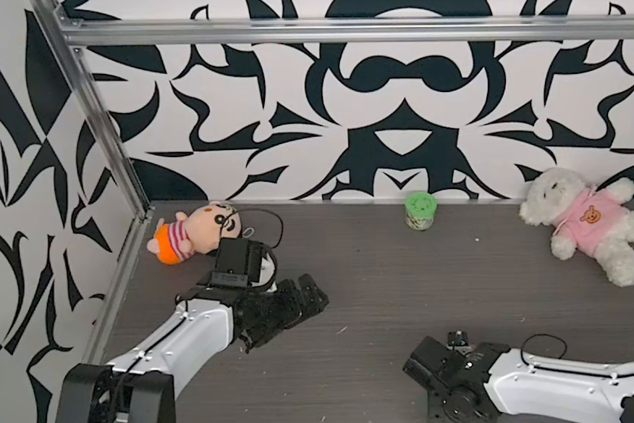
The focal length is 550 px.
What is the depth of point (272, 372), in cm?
96.4
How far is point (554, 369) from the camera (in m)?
0.58
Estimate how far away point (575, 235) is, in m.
1.10
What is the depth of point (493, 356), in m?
0.66
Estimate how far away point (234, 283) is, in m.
0.74
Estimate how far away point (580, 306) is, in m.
1.06
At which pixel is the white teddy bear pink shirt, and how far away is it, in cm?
(594, 222), 108.9 cm
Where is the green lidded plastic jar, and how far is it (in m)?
(420, 206), 1.155 m
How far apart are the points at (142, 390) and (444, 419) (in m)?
0.48
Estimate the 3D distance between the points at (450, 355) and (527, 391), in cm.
15.5
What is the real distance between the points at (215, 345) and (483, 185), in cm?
78.2
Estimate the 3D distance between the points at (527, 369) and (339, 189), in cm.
73.2
